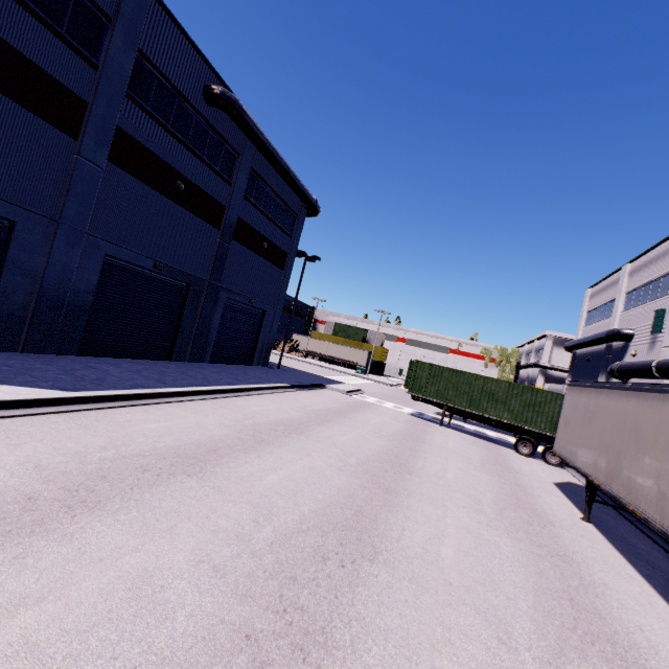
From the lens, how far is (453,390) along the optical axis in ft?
66.5

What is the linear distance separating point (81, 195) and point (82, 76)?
13.4 feet

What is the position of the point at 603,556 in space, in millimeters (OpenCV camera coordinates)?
(6082, 5019, 7559)

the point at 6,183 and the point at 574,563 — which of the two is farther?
the point at 6,183

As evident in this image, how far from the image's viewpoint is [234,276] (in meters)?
21.8

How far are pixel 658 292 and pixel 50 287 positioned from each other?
32.9 metres

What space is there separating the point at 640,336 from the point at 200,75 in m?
30.6

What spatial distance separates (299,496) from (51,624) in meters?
4.25

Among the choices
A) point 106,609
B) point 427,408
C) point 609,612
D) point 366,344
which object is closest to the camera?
point 106,609

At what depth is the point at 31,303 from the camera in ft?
39.4

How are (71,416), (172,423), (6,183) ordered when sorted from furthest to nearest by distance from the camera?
(6,183) → (172,423) → (71,416)

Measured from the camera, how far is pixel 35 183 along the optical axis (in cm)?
1137

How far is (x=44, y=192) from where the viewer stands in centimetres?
1166

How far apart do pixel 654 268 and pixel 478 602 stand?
2780 cm

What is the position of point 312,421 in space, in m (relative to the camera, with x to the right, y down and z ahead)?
(-0.91, 3.53, 13.52)

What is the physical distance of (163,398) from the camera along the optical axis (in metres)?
11.3

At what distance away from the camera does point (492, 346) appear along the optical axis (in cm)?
6612

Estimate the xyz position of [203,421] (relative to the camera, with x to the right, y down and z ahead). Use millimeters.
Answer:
(-3959, 2634, 10094)

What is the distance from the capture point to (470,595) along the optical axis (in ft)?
16.5

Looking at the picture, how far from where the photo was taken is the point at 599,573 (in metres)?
6.72

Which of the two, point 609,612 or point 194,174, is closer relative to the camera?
point 609,612

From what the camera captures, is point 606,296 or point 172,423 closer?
point 172,423

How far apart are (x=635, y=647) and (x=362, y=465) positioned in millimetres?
6058
